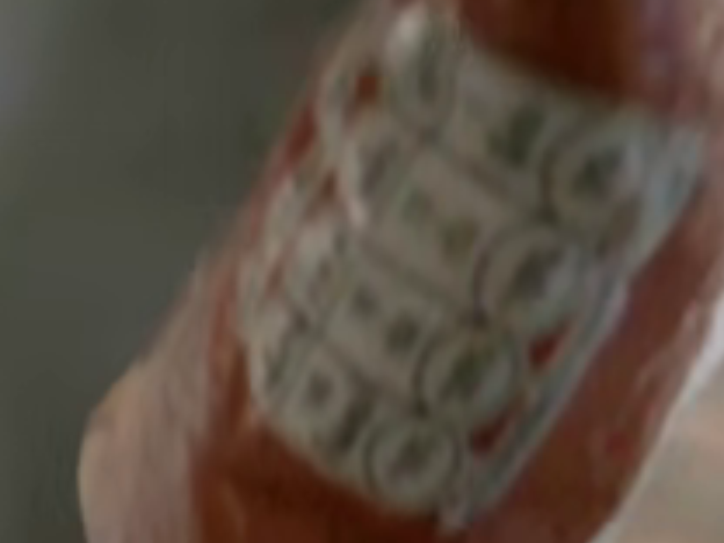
<question>Let me know whether the point at (137, 210) is farther from the camera than 20 inches. (Y/N)</question>
<answer>N</answer>
<question>How far is the point at (106, 151) from where the picture was taken? Tell me briefly.</question>
<answer>8.5 inches, roughly.</answer>
<question>Distance of the point at (67, 276) from the lens? Answer in a sentence.</question>
<answer>That's 8.5 inches.</answer>
<question>Calculate the distance from the point at (67, 276) to the point at (127, 339). Tell me briefly.</question>
<answer>Roughly 0.7 inches.</answer>
<question>Depth of the point at (127, 339) from the viewer? Answer in a sentence.</question>
<answer>The point at (127, 339) sits about 8.9 inches away.</answer>
